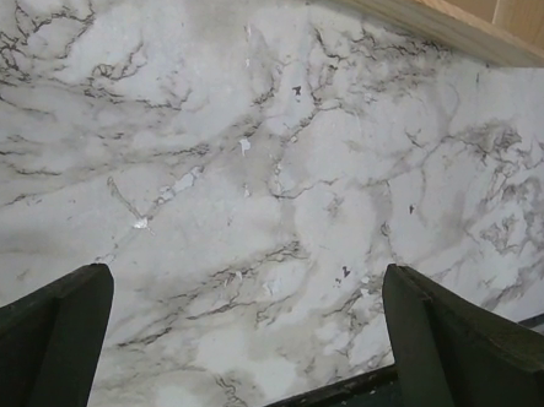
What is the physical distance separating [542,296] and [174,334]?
0.51m

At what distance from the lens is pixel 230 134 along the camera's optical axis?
26.0cm

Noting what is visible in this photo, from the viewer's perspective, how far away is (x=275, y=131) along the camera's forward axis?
0.28 meters

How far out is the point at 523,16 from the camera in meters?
0.39

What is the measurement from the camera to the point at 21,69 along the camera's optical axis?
0.19 metres

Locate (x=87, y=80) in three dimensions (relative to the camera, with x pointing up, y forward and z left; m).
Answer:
(0.053, 0.208, 0.080)

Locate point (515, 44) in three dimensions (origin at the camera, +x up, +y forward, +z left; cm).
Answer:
(10.5, 32.0, -16.1)

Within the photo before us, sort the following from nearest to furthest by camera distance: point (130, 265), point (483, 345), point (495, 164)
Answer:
point (483, 345), point (130, 265), point (495, 164)

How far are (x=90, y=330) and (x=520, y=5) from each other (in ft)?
1.36

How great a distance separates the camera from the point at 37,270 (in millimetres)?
213

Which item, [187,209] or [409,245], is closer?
[187,209]

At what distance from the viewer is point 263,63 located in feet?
0.86

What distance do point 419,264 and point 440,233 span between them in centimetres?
3.4

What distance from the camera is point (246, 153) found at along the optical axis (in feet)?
0.88

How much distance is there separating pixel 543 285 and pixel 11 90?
24.03 inches

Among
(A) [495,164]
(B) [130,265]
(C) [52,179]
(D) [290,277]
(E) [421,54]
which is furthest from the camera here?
(A) [495,164]

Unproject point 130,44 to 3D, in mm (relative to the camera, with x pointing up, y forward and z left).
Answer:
(71, 216, 63)

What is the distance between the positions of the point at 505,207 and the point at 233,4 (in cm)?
36.0

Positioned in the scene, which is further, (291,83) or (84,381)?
(291,83)

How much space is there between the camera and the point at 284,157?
0.941ft

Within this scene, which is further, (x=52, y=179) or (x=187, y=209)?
(x=187, y=209)

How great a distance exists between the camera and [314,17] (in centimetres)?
27.7

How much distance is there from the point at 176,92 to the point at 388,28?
0.521 feet
